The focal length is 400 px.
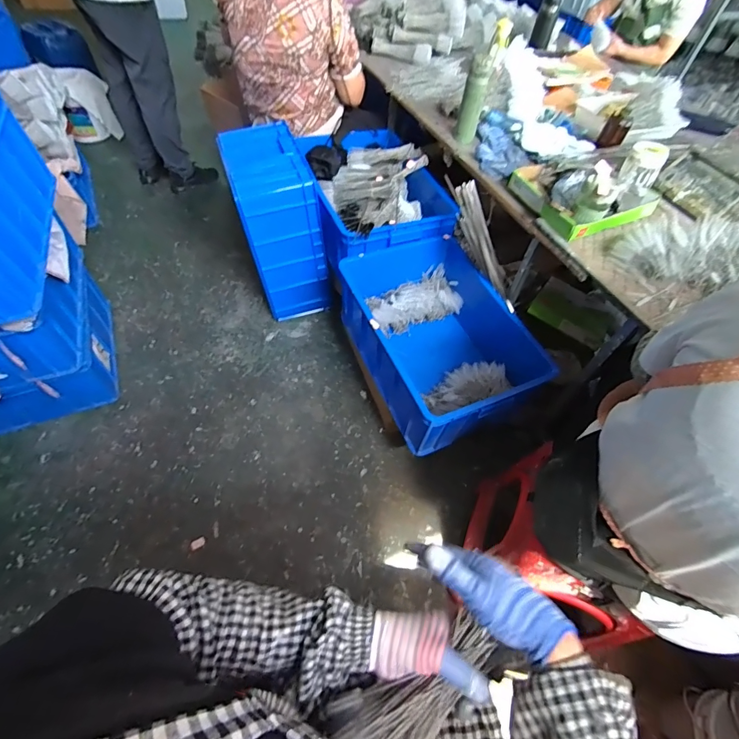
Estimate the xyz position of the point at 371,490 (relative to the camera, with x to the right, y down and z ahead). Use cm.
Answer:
(1.0, 38.0, 124.9)

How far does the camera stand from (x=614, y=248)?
892mm

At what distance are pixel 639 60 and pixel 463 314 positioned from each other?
1432mm

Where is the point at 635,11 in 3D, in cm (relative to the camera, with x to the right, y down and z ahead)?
(106.6, -143.2, 156.1)

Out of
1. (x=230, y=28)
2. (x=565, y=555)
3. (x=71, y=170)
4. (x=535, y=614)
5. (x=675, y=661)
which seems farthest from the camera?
(x=71, y=170)

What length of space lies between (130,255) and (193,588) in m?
1.74

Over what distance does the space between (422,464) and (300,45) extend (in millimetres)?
1343

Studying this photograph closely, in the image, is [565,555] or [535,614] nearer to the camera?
[535,614]

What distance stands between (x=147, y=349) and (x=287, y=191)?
0.78 m

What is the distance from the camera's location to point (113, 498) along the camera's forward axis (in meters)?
1.18

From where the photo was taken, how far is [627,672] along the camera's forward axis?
3.228 feet

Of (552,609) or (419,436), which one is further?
(419,436)

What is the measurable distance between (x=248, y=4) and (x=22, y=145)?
727mm

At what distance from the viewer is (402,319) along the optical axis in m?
1.28

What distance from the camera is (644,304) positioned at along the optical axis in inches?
32.81

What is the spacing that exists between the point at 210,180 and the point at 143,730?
2220mm

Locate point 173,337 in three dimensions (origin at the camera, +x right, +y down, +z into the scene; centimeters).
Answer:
(-73.1, -11.9, 152.3)

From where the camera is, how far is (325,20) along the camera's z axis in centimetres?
117.0

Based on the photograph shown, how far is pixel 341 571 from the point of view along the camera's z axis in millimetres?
1111

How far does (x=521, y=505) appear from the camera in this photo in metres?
0.88

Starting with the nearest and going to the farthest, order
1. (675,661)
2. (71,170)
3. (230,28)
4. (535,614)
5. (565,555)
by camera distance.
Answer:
1. (535,614)
2. (565,555)
3. (675,661)
4. (230,28)
5. (71,170)

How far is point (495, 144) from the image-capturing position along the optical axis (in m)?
1.16
